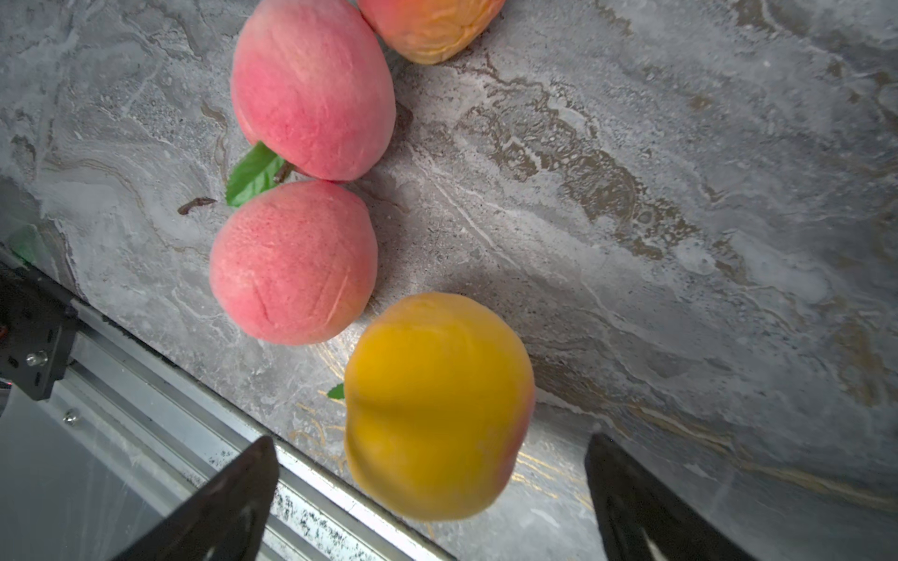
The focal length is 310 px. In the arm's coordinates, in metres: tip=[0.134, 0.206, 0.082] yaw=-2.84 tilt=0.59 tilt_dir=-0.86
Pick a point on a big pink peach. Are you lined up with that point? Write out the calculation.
Big pink peach: pixel (313, 100)
Where the gripper would land: (439, 449)
Gap right in the picture ~ -0.051 m
Gap up in the picture ~ 0.114 m
Picture right, in the arm's axes = (cos(yaw), sin(yaw)) = (cos(-2.84), sin(-2.84)) = (-0.955, -0.297)
Picture up, in the arm's axes = (-sin(yaw), cos(yaw)) = (0.297, -0.955)
Move = gap right * picture right + gap up * picture up = -0.051 * (-0.955, -0.297) + 0.114 * (0.297, -0.955) = (0.083, -0.094) m
Goal = tip + move = (0.134, 0.206) + (0.083, -0.094) = (0.217, 0.112) m
Distance to move = sqrt(0.083**2 + (-0.094)**2) = 0.125 m
Lined up (within 0.02 m)? 0.125 >= 0.02, so no
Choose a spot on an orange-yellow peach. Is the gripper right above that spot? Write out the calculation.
Orange-yellow peach: pixel (428, 30)
Where the gripper would land: (439, 449)
Gap right in the picture ~ -0.013 m
Gap up in the picture ~ 0.152 m
Picture right, in the arm's axes = (cos(yaw), sin(yaw)) = (cos(-2.84), sin(-2.84)) = (-0.955, -0.297)
Picture up, in the arm's axes = (-sin(yaw), cos(yaw)) = (0.297, -0.955)
Move = gap right * picture right + gap up * picture up = -0.013 * (-0.955, -0.297) + 0.152 * (0.297, -0.955) = (0.058, -0.141) m
Goal = tip + move = (0.134, 0.206) + (0.058, -0.141) = (0.192, 0.065) m
Distance to move = sqrt(0.058**2 + (-0.141)**2) = 0.152 m
Lined up (within 0.02 m)? 0.152 >= 0.02, so no
